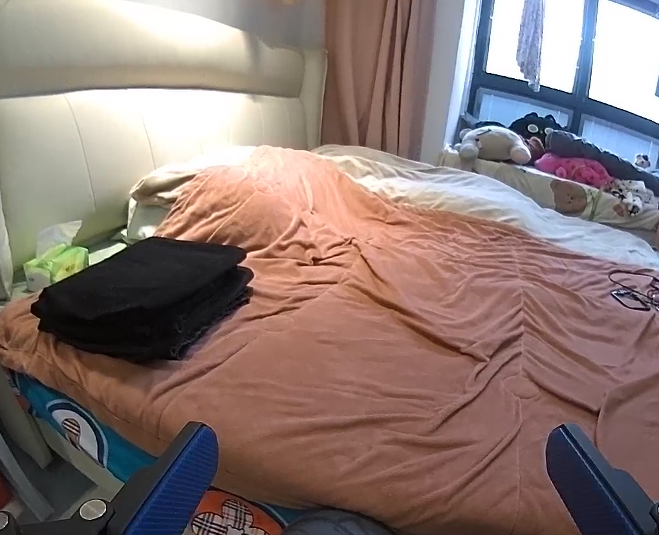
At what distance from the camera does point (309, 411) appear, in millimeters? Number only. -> 425
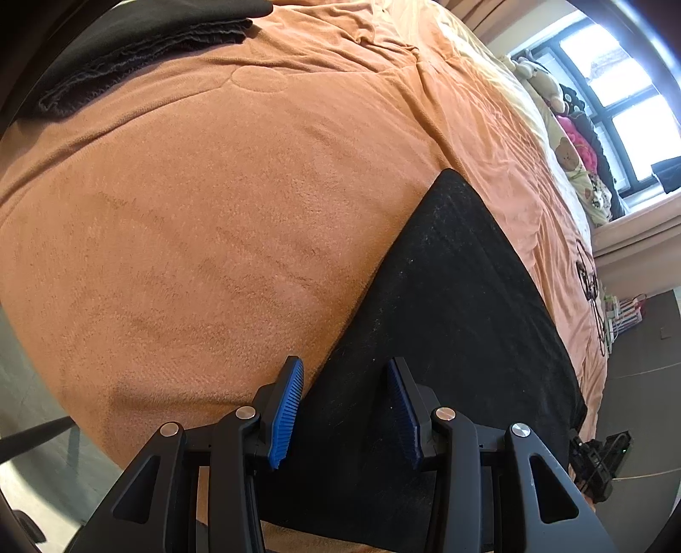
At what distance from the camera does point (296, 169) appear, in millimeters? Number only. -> 158
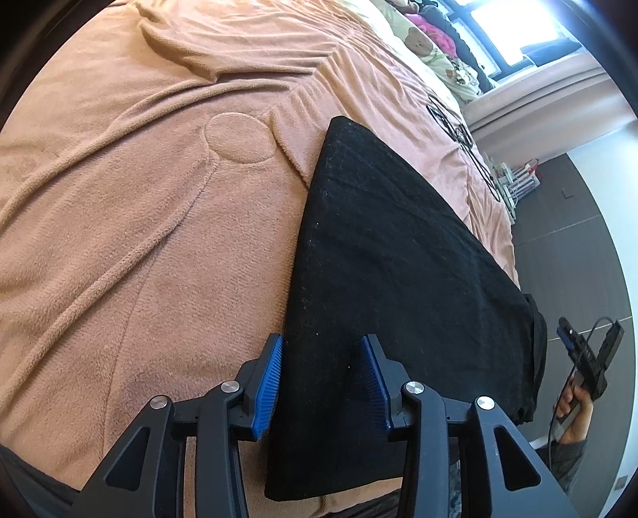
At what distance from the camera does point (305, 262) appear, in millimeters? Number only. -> 133
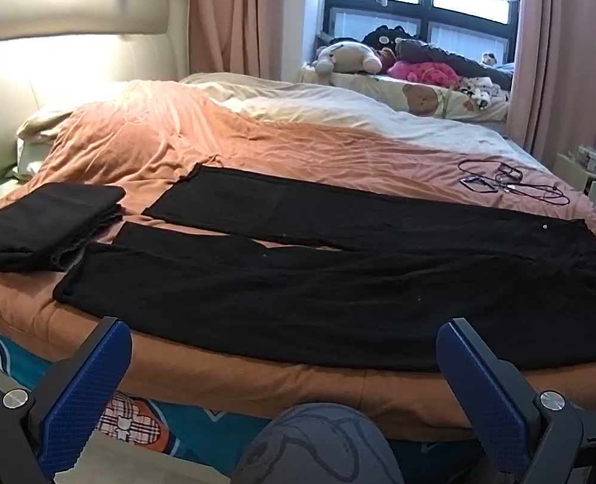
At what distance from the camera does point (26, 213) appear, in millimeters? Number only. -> 532
